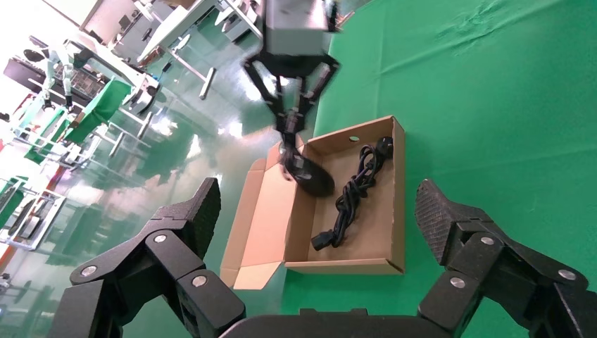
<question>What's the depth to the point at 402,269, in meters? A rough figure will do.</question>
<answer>0.42</answer>
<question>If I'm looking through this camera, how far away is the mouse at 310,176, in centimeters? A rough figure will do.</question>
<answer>52</answer>
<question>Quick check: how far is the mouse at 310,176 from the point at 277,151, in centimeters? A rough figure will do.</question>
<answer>20</answer>
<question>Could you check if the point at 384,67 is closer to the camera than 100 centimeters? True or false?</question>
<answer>true</answer>
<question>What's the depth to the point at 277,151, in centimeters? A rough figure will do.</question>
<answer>70</answer>
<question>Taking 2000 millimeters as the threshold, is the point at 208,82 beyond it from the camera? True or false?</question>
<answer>true</answer>
